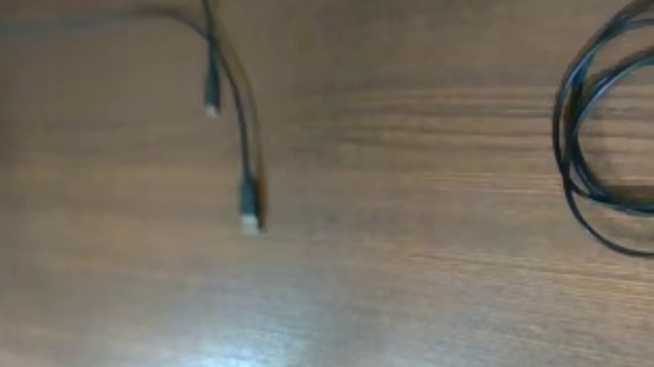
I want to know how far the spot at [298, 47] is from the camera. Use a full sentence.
In camera coordinates, the spot at [298, 47] has a depth of 50.6 cm.
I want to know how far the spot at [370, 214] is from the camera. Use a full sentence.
In camera coordinates, the spot at [370, 214] has a depth of 46.5 cm.
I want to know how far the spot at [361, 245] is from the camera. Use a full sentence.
In camera coordinates, the spot at [361, 245] has a depth of 47.1 cm.
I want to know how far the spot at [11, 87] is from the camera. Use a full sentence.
In camera coordinates, the spot at [11, 87] has a depth of 77.4 cm.
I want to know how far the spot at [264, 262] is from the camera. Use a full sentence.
In camera coordinates, the spot at [264, 262] has a depth of 53.2 cm.
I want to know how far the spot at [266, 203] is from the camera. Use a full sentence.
In camera coordinates, the spot at [266, 203] has a depth of 52.9 cm.
